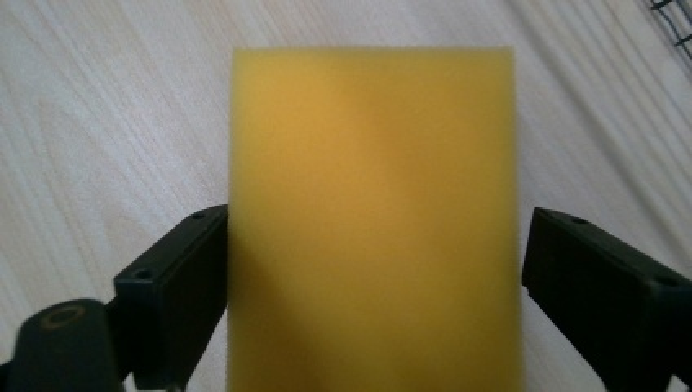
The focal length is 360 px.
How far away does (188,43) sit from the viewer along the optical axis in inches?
4.57

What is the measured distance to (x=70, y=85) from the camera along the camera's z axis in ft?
0.380

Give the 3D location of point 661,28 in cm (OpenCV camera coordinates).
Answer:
(10.3, -5.4, 11.5)

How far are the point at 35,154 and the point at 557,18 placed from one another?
0.176 metres

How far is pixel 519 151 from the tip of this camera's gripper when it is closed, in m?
0.052

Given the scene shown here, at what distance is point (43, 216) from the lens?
0.114 m

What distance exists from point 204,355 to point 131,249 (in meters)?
0.043

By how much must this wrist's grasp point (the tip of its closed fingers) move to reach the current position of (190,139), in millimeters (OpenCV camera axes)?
(-59, -25, 3)

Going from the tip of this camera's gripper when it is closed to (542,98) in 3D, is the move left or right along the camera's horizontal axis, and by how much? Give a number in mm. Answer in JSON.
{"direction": "right", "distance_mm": 55}

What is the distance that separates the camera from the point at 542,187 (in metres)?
0.114

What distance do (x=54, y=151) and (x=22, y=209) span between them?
0.022m

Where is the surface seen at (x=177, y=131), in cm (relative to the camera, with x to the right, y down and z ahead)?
(-5.5, -2.1, 11.5)

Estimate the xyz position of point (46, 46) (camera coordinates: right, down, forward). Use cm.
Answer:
(-9.9, -4.9, 11.6)

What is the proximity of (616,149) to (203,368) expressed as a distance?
0.478 ft

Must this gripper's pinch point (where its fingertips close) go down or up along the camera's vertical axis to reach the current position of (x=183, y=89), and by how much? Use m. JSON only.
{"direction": "up", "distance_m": 0.041}

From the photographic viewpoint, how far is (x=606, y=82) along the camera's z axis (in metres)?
0.115

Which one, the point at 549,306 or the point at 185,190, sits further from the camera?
the point at 185,190

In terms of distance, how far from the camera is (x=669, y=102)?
11.4 cm

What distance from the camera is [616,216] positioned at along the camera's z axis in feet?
0.374

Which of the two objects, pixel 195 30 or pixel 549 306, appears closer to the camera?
pixel 549 306

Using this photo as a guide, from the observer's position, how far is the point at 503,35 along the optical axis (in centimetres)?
11.5

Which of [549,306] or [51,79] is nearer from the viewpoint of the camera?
[549,306]

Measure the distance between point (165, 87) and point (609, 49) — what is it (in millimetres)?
146

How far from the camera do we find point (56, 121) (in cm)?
11.5
